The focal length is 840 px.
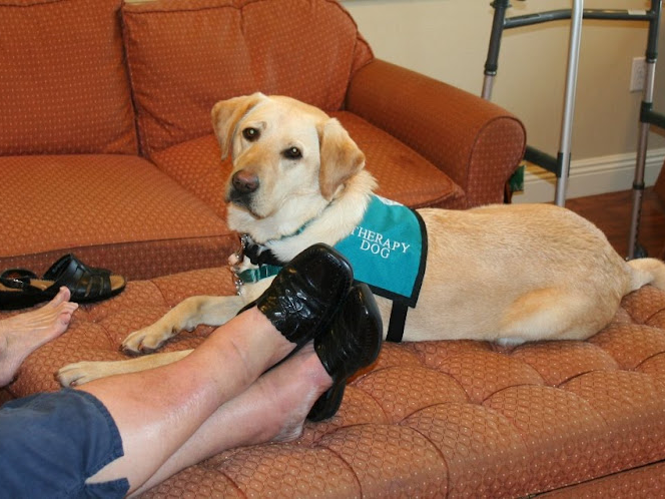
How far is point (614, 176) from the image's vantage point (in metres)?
4.85

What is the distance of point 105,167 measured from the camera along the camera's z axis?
9.70ft

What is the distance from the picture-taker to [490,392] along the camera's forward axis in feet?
6.13

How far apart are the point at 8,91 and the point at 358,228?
1.61m

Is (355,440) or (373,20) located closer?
(355,440)

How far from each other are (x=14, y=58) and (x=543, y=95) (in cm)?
275

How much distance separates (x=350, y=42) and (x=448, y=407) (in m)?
2.07

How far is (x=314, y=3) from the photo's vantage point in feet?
11.1

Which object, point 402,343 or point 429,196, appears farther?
point 429,196

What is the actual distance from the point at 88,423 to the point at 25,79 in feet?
6.33

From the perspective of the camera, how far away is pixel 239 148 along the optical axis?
217 cm

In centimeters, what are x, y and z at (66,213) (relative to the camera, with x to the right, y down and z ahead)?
(-80, -11, 252)

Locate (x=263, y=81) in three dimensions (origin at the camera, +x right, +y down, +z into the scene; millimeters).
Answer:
(-270, -660, 3284)

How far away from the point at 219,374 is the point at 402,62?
2.78m

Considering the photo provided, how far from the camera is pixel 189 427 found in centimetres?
155

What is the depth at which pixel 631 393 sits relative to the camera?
6.08 ft

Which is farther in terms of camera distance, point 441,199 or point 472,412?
point 441,199

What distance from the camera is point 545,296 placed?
2.07m

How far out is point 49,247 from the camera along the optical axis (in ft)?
7.75

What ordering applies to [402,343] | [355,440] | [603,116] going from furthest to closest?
[603,116] > [402,343] > [355,440]

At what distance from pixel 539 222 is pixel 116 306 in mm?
1127

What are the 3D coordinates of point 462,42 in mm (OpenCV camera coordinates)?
(648, -1033, 4185)

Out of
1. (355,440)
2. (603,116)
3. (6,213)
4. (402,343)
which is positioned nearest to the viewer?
(355,440)
